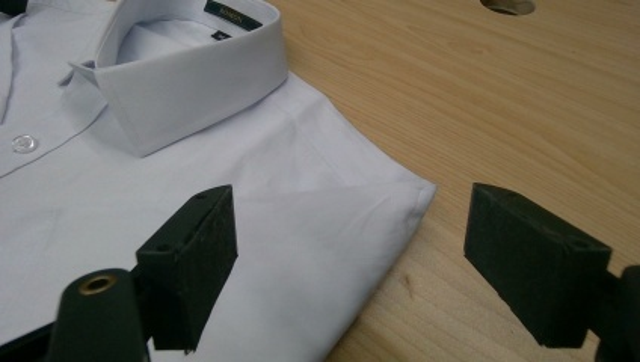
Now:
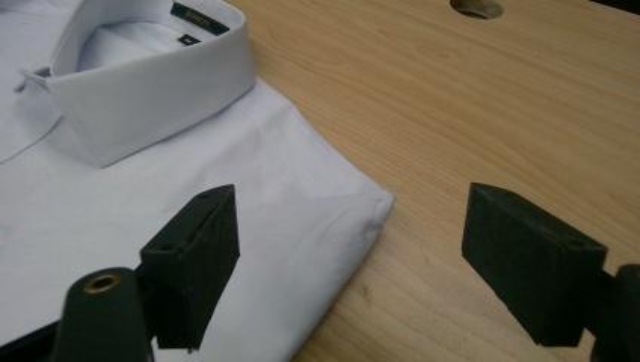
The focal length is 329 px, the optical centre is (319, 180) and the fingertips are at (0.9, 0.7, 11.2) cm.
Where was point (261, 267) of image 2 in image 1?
[300, 254]
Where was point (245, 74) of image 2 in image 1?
[278, 68]
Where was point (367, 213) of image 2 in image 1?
[409, 201]
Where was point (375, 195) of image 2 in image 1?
[416, 183]
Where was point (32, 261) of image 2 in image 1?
[80, 244]
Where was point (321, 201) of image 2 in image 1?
[359, 190]
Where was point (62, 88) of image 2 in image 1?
[108, 78]
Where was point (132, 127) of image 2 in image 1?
[171, 117]
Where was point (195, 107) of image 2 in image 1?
[231, 99]
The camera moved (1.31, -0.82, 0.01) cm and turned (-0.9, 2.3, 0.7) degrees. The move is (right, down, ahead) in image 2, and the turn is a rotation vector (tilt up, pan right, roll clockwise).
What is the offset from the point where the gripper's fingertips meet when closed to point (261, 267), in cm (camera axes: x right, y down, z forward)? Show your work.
Same point in image 1: (300, 254)
Lens distortion: small
Without the rotation = (300, 254) rotated by (0.9, -2.3, -0.7) degrees = (288, 249)
Parallax in x = 288 - 261 = 27 px
Pixels from centre = 288 - 319 = -31 px
Depth = (focal length * move right - pixels from centre * move ahead) / parallax = (329 * 1.31 - (-31) * 0.01) / 27 = (430.99 - (-0.31)) / 27 = 431.3 / 27 = 16.0 cm
Right of the camera = (x - centre x) * depth / focal length = (261 - 319) * 16.0 / 329 = -2.8 cm
Down from the camera = (y - centre y) * depth / focal length = (267 - 180) * 16.0 / 329 = 4.2 cm
Offset = (right, down, depth) - fingertips = (-2.8, 4.2, 16.0) - (0.9, 0.7, 11.2) = (-3.7, 3.5, 4.8) cm
Is that point where the fingertips would close? no
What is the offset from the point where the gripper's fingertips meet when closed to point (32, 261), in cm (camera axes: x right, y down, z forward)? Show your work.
Same point in image 1: (80, 244)
Lens distortion: small
Without the rotation = (80, 244) rotated by (0.9, -2.3, -0.7) degrees = (61, 244)
Parallax in x = 61 - 32 = 29 px
Pixels from centre = 61 - 319 = -258 px
Depth = (focal length * move right - pixels from centre * move ahead) / parallax = (329 * 1.31 - (-258) * 0.01) / 29 = (430.99 - (-2.58)) / 29 = 433.57 / 29 = 15.0 cm
Right of the camera = (x - centre x) * depth / focal length = (32 - 319) * 15.0 / 329 = -13.1 cm
Down from the camera = (y - centre y) * depth / focal length = (261 - 180) * 15.0 / 329 = 3.7 cm
Offset = (right, down, depth) - fingertips = (-13.1, 3.7, 15.0) - (0.9, 0.7, 11.2) = (-14.0, 3.0, 3.8) cm
Is that point where the fingertips would close? no
